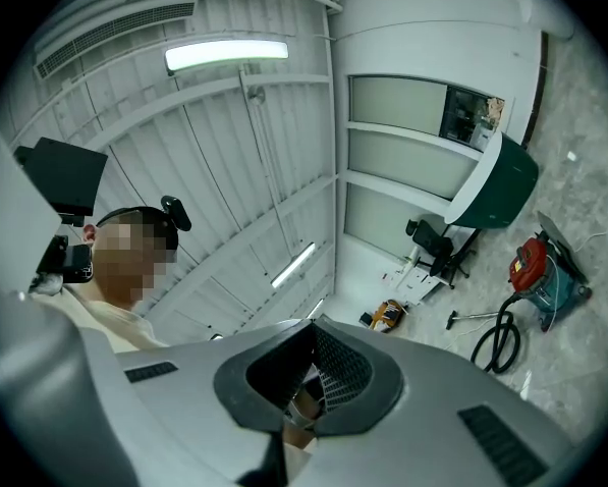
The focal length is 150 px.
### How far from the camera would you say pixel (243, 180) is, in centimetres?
177.8 cm or so.

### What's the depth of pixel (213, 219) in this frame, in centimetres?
Close to 170.6 cm.

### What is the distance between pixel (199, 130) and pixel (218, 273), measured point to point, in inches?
I'd say 69.5 in.

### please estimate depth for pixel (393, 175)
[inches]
91.7 in, roughly.

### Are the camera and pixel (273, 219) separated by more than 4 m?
no

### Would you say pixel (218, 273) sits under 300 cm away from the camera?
yes

